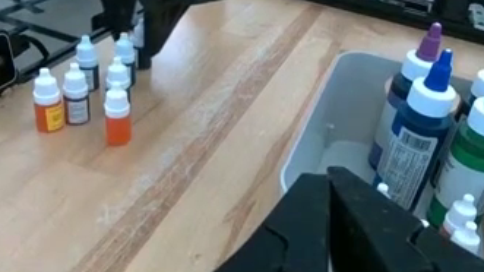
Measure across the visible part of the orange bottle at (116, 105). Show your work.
Actual span ≈ 4.7 cm
Opposite edges: (115, 82), (119, 145)
Span in the image = √((119 − 115)² + (145 − 82)²) = 63 px
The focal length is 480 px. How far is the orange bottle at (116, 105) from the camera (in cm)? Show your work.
Distance = focal length × actual span / span in the image = 480 × 4.7 / 63 = 35.8 cm
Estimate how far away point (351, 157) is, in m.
0.38
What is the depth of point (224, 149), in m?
0.37
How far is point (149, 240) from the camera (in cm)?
28.4
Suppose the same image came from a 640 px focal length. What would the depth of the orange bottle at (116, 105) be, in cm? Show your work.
Distance = focal length × actual span / span in the image = 640 × 4.7 / 63 = 47.7 cm
